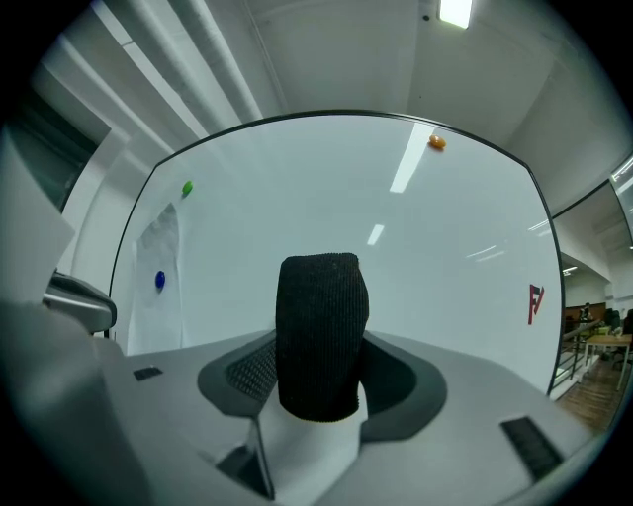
camera proximity the eraser at (319, 334) vs pixel (221, 234) ... The eraser at (319, 334).
which nearer pixel (378, 138) or pixel (237, 151) ... Pixel (378, 138).
pixel (267, 215) observed depth ... 180mm.
foreground pick, pixel (330, 187) vs pixel (248, 171) ... Pixel (330, 187).
depth of pixel (221, 151) ... 254mm.
Euclidean the eraser at (319, 334)–pixel (221, 151) ... 387mm.
